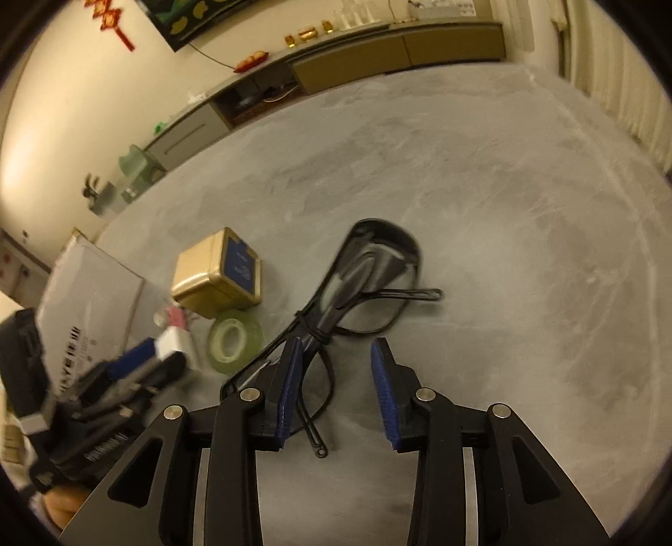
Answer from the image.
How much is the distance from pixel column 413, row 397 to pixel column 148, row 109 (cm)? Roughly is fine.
Around 221 centimeters, point to point.
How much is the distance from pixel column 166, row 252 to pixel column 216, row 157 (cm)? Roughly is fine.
Around 20 centimeters, point to point.
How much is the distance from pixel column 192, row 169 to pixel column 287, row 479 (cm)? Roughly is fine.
Around 50 centimeters, point to point.
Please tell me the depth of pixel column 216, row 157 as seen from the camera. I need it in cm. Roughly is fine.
Depth: 38 centimeters.
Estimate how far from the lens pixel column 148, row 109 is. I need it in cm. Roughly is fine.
It's about 123 centimeters away.
